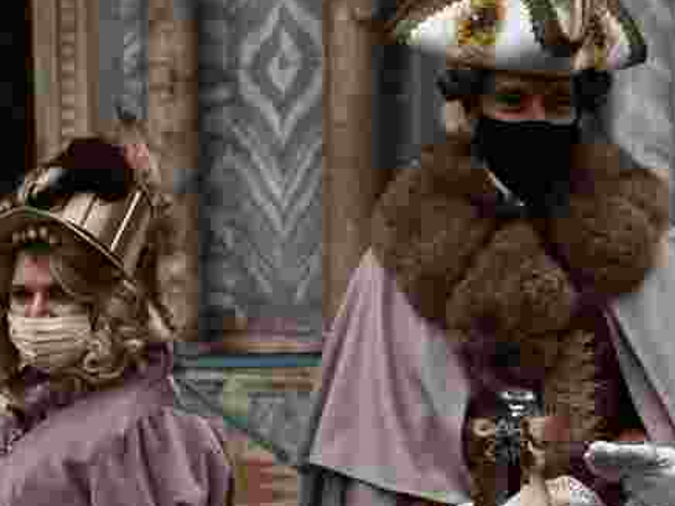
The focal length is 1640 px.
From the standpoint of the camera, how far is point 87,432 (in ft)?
10.3

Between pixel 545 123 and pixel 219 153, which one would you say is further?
pixel 219 153

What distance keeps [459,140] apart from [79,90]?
233 inches

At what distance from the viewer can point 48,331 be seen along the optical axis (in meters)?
3.17

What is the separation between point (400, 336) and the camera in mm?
3372

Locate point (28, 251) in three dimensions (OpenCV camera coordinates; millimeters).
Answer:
(-600, -2, 3218)

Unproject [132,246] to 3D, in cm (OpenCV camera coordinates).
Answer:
(-40, -1, 324)

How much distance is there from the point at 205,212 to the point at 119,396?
596 centimetres

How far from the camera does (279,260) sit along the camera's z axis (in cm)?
916

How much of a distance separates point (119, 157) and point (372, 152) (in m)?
5.58

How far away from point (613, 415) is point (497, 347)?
0.95 ft

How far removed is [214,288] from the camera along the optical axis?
9195mm

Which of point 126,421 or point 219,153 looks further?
point 219,153

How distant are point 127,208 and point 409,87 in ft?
19.5

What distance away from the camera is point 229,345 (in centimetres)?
913

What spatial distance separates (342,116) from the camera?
8.79m

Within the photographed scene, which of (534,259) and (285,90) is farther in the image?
(285,90)

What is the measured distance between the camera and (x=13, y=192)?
3421 mm

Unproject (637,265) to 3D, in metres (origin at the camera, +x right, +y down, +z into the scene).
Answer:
(0.61, 0.03, 3.35)

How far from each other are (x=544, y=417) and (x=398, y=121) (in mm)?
6005

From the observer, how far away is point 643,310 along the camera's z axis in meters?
3.38
